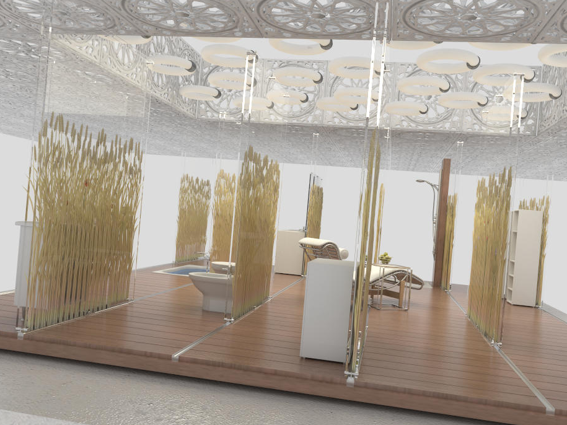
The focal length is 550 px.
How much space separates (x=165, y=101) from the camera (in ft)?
30.2

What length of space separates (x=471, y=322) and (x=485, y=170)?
1.78m

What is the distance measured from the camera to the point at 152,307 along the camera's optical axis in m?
5.69

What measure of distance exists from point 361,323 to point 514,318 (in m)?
4.21

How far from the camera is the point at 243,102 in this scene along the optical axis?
5242mm

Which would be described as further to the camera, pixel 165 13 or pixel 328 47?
pixel 328 47

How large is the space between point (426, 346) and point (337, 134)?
263 inches

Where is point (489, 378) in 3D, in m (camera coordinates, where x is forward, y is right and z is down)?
(4.04, 1.51, 1.22)

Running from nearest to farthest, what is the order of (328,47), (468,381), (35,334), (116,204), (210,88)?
(468,381) < (35,334) < (116,204) < (328,47) < (210,88)

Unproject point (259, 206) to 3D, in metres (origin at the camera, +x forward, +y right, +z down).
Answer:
(5.91, -0.25, -0.06)

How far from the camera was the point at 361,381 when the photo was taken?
367 cm

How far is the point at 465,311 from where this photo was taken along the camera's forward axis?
291 inches

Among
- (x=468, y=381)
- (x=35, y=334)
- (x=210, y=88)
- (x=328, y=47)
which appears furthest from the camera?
(x=210, y=88)

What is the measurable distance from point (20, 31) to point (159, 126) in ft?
20.0

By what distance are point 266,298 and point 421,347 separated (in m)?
2.24

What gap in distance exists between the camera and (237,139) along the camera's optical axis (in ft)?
30.5

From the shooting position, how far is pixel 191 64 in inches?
301

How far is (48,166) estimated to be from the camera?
14.0ft

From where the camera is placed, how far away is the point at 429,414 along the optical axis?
362 centimetres

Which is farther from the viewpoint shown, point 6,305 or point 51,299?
point 6,305

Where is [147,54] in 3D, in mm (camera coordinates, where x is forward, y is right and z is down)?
(8425, -2081, -2417)

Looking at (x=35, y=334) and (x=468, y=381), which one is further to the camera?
(x=35, y=334)

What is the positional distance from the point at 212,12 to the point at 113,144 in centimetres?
154
